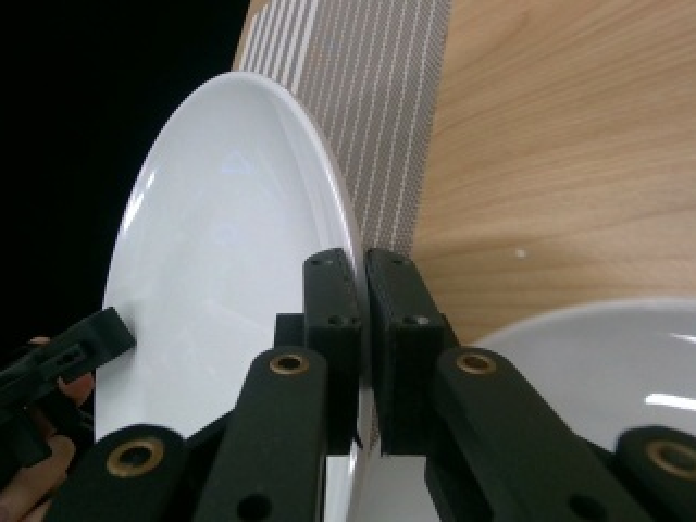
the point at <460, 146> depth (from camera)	21.7 cm
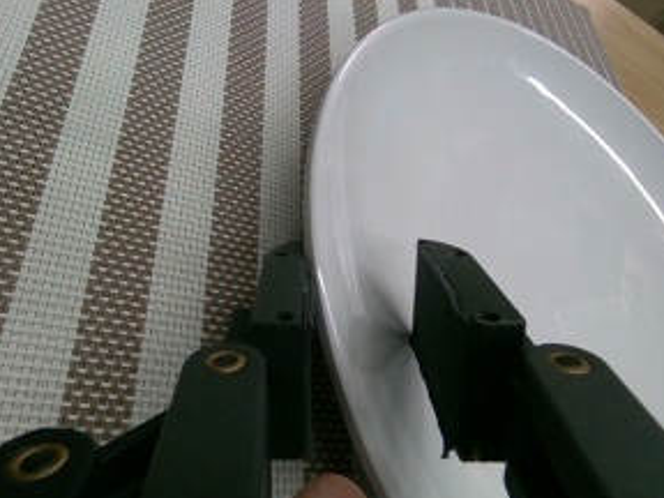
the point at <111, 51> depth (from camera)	11.8 cm
